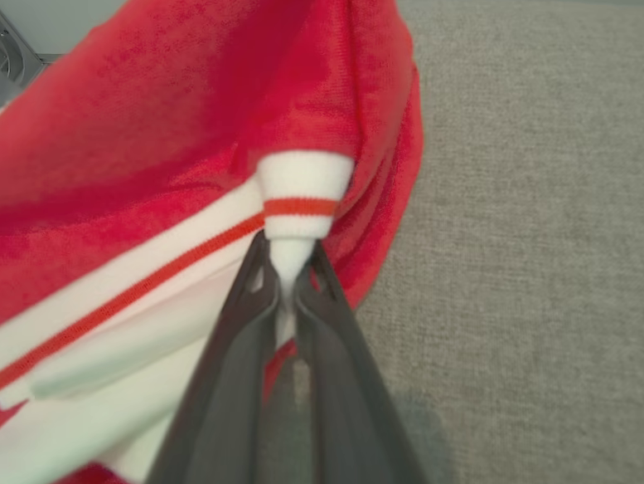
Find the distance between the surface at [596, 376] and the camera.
10.9cm

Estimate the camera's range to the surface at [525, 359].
11.2cm

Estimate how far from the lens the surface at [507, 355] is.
11.3cm

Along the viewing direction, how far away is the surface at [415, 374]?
11.2cm

